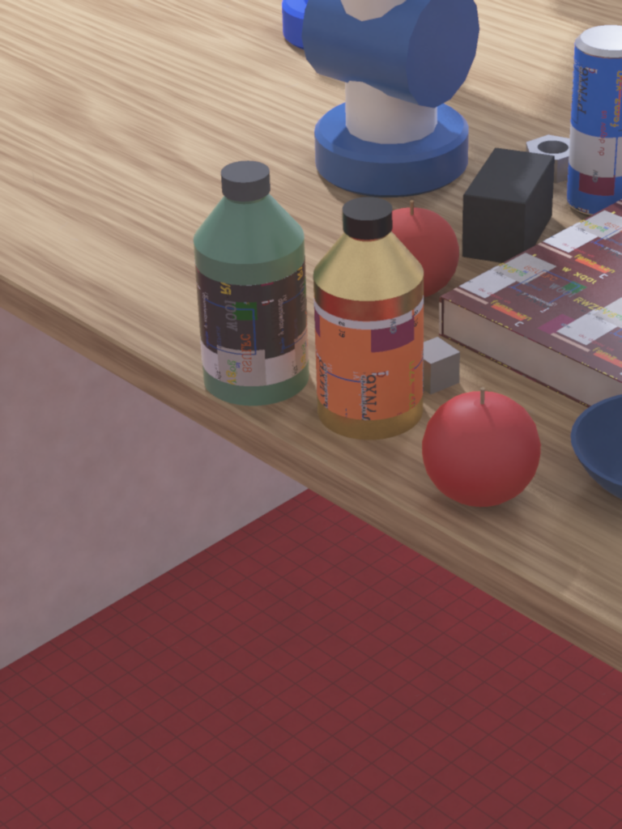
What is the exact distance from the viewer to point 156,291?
4.367 feet

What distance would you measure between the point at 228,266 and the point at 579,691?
1201 millimetres

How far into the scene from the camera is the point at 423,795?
6.831 ft

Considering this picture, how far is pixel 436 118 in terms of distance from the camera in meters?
1.460

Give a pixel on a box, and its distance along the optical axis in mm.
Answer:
(507, 205), 1322 mm

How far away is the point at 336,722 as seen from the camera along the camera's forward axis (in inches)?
85.96

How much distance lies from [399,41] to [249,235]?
29.1 cm

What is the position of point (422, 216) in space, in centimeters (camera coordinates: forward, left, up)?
(128.5, -7.6, 13.5)

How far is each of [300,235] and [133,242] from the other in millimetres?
255

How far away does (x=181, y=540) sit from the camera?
7.953 ft

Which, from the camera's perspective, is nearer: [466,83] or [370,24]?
[370,24]

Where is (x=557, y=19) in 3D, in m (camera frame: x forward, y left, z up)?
(1.726, -0.226, 0.363)

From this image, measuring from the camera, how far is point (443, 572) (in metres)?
2.408

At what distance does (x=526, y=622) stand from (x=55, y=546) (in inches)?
23.04

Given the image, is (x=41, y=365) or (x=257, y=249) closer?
(x=257, y=249)

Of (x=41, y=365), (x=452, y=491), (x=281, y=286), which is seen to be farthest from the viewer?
(x=41, y=365)

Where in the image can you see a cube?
[440,365]

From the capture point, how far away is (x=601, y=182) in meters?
1.380

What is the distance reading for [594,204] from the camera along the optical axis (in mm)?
1392
